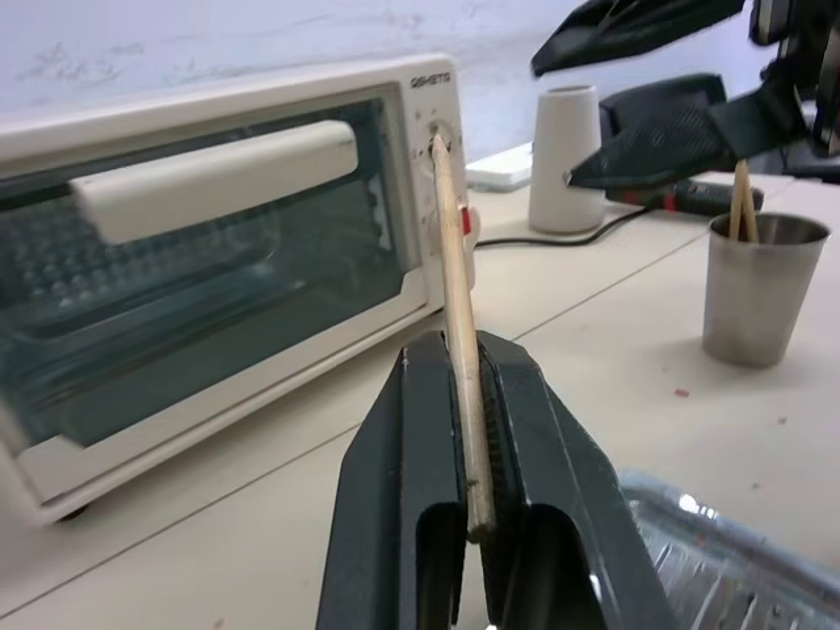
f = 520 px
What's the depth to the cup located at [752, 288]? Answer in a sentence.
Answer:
In camera coordinates, the cup located at [752, 288] has a depth of 29.6 cm.
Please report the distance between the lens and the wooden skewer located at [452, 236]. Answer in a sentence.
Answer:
The wooden skewer located at [452, 236] appears at a camera distance of 11.8 cm.
